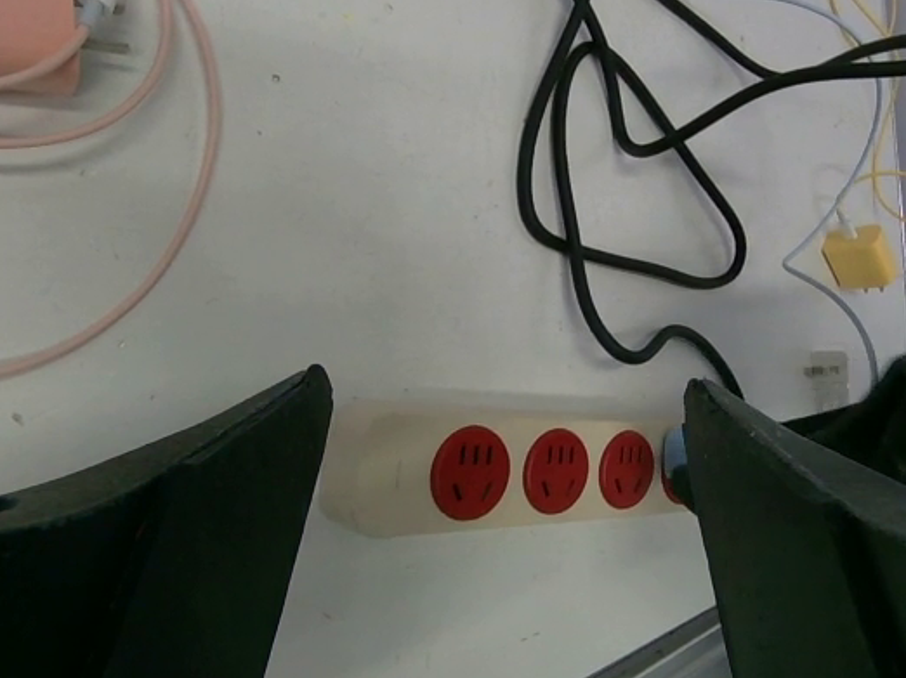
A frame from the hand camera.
Query: Current distance from fingertips to the power strip at (413, 469)?
Result: 11.8 centimeters
